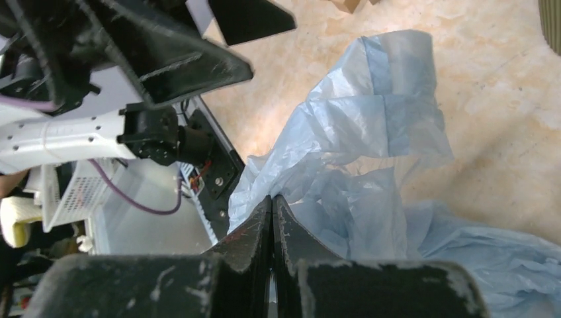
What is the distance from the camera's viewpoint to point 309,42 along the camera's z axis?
0.425m

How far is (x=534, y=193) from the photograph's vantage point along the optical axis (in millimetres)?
230

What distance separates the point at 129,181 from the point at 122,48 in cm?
63.8

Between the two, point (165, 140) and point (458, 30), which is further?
point (165, 140)

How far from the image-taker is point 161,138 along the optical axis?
41.6 centimetres

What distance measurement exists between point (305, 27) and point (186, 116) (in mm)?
315

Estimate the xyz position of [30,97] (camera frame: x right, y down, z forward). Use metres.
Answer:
(-0.249, -0.063, 0.281)

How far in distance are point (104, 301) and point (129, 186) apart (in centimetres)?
79.7

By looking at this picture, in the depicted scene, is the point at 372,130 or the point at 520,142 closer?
the point at 372,130

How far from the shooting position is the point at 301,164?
14.6 centimetres

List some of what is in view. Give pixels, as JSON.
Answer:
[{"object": "bag", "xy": [360, 159]}]

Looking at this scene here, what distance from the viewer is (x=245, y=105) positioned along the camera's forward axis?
0.496m

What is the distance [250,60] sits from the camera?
0.513 m

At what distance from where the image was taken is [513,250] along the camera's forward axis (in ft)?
0.722

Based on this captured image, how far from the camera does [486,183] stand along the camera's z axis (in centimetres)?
25.2

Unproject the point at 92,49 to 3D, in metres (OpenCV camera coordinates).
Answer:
(-0.167, -0.099, 0.251)

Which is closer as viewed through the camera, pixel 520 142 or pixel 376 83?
pixel 376 83

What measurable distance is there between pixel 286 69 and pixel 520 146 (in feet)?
1.025
